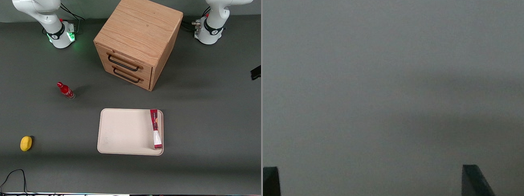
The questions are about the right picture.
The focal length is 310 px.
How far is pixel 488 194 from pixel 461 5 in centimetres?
43.1

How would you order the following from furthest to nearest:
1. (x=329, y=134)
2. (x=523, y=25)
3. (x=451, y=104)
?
(x=329, y=134)
(x=451, y=104)
(x=523, y=25)

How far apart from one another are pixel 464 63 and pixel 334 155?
0.301 meters

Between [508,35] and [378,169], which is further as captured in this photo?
[378,169]

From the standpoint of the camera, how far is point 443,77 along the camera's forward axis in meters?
0.546

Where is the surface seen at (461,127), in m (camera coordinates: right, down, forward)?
(0.123, 0.052, 0.577)

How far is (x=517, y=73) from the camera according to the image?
0.535 meters

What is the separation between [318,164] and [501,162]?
0.351m

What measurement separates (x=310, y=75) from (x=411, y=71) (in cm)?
18.3

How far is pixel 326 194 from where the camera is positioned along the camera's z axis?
648 millimetres

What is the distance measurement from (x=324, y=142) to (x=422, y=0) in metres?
0.322

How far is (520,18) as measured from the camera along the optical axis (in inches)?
19.79

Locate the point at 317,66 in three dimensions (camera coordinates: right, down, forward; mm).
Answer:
(-137, -57, 555)

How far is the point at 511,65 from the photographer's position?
1.741 ft

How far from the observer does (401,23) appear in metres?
0.519

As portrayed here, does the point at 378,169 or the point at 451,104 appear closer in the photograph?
the point at 451,104

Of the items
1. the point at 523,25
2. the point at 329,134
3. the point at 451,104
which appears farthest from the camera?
the point at 329,134

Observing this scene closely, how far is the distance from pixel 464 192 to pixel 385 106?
0.425 m

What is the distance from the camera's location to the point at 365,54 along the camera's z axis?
542 mm

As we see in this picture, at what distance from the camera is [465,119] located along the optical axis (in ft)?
1.871

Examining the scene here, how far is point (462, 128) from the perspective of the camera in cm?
57.7

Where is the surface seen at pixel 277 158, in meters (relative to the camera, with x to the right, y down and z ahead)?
(-0.229, 0.117, 0.626)

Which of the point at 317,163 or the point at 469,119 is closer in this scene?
the point at 469,119
